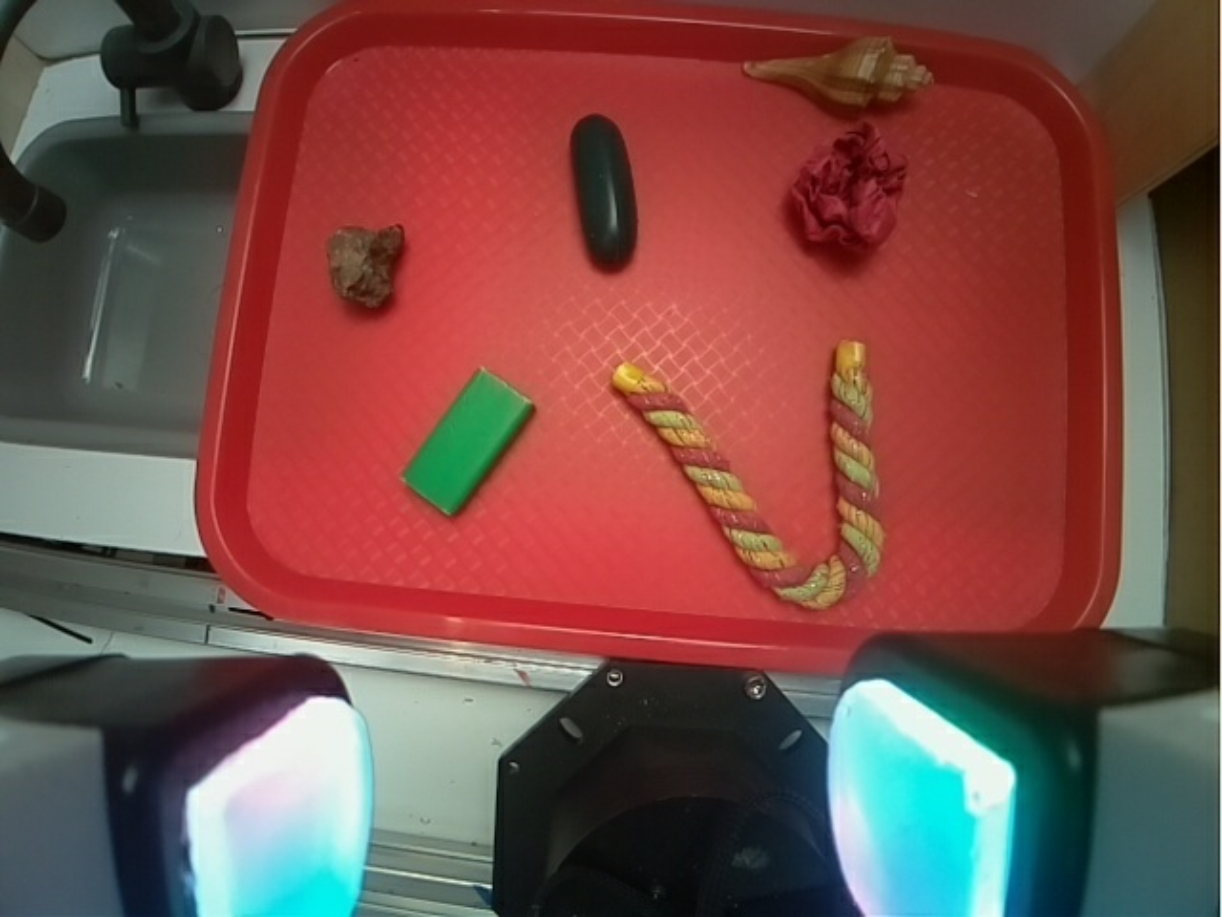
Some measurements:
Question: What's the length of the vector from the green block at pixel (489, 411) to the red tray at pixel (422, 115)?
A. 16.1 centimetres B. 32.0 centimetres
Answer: A

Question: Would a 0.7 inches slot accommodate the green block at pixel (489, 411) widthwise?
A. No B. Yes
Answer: A

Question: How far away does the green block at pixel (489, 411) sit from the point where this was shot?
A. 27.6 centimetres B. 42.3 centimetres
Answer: A

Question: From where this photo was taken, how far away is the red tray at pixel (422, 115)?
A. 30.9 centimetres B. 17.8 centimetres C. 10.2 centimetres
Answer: A

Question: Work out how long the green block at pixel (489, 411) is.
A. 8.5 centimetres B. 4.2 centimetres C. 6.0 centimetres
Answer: C

